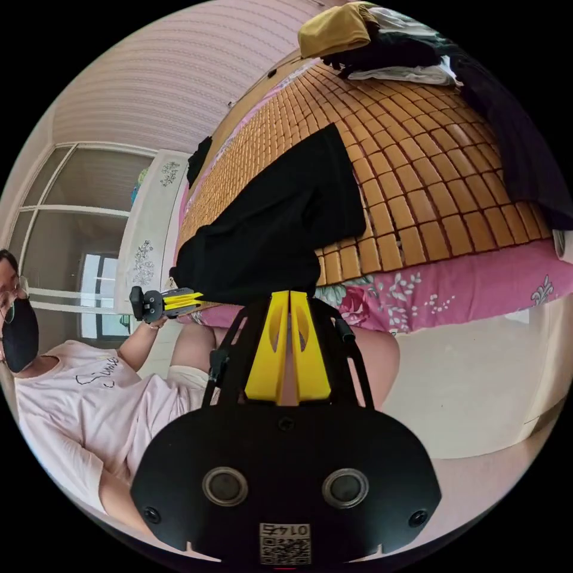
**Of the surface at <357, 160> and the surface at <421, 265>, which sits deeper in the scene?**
the surface at <357, 160>

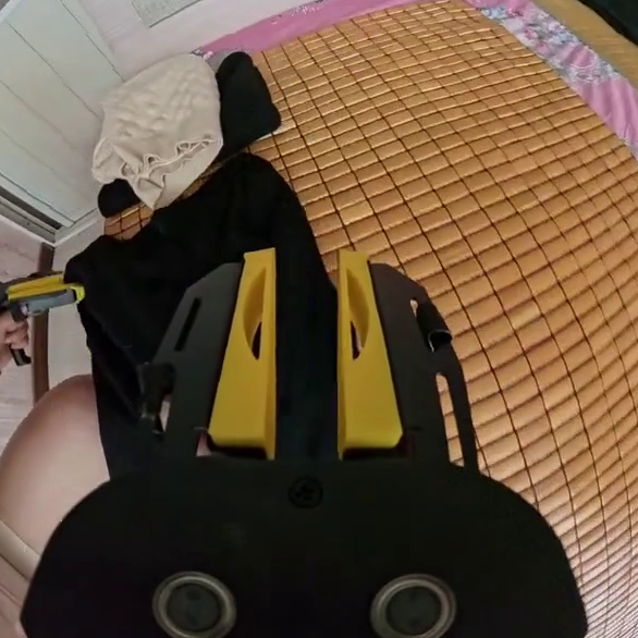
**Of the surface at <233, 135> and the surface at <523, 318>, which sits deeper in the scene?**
the surface at <233, 135>

